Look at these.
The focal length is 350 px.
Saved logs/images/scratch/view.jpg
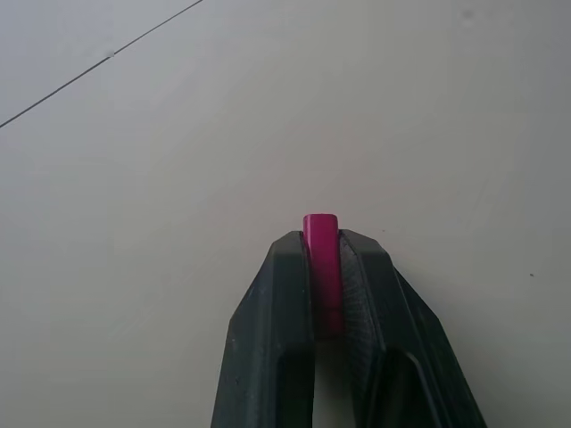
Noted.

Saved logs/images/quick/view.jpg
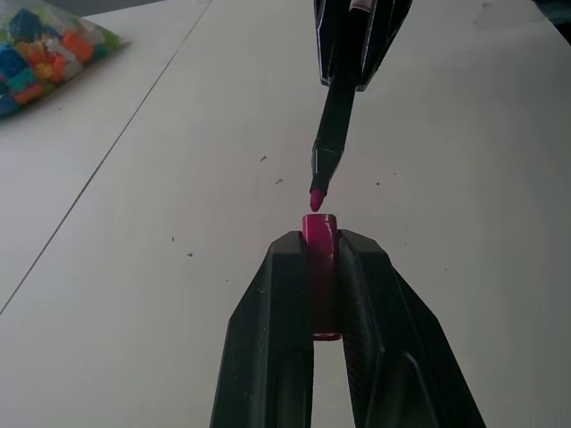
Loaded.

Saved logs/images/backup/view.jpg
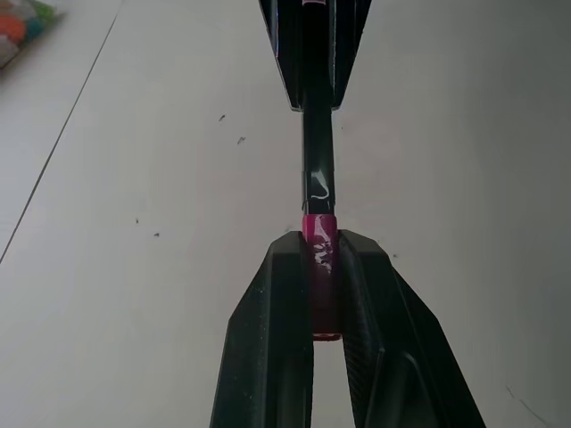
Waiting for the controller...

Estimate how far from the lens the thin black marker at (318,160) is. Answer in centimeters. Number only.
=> 10.0
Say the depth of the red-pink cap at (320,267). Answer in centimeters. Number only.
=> 8.9
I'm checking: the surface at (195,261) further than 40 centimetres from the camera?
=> No
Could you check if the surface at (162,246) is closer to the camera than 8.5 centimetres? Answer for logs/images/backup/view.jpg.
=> No
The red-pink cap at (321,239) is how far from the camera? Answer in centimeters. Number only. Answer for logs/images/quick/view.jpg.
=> 9.3
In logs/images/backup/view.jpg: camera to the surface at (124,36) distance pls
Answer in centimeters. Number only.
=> 32.6
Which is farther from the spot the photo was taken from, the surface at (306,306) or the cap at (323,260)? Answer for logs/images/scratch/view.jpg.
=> cap at (323,260)
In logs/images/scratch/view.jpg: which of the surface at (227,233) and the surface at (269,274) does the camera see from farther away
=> surface at (227,233)
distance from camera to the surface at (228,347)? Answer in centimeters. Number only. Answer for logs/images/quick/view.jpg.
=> 6.3
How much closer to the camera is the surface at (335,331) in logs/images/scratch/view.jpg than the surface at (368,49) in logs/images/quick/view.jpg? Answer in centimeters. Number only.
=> 4.4
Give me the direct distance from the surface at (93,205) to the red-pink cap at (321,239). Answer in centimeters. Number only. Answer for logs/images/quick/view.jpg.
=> 22.1
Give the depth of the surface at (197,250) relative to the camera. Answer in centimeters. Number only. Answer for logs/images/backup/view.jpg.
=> 17.7
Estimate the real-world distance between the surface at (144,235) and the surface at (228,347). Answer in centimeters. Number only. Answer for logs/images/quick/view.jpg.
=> 18.1
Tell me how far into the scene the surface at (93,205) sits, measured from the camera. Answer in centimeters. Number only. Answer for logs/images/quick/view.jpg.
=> 25.6
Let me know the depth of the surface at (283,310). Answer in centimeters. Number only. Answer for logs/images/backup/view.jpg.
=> 6.5
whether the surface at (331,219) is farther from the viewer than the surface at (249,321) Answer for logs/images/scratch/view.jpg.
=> Yes
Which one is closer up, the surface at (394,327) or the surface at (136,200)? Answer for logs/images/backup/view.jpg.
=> surface at (394,327)
